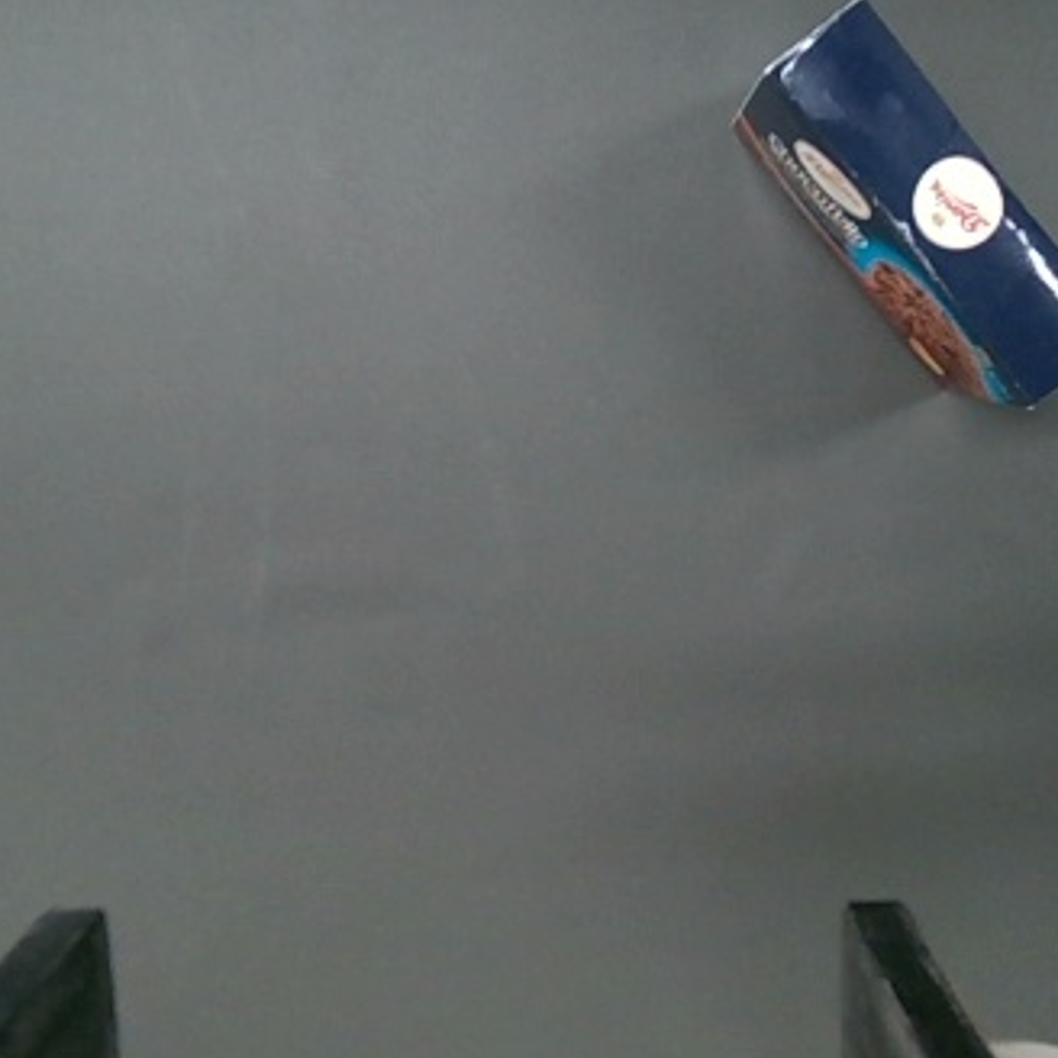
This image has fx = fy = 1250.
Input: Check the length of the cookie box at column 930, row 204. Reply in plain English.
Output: The physical length of the cookie box at column 930, row 204 comes to roughly 6.2 inches.
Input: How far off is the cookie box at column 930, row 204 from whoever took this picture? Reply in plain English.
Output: The depth of the cookie box at column 930, row 204 is 17.6 inches.
